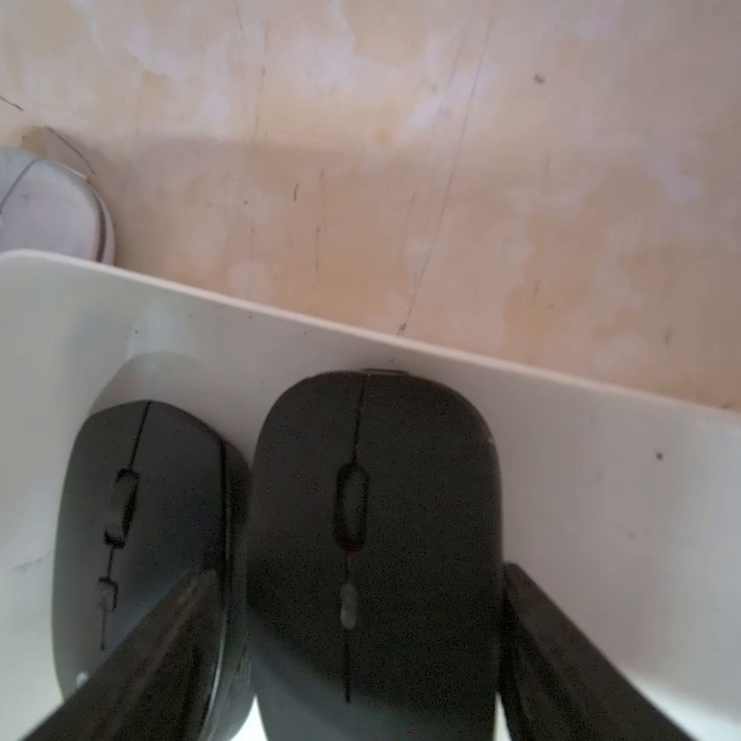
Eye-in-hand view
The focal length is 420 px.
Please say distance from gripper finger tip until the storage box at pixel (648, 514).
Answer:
Approximately 6.8cm.
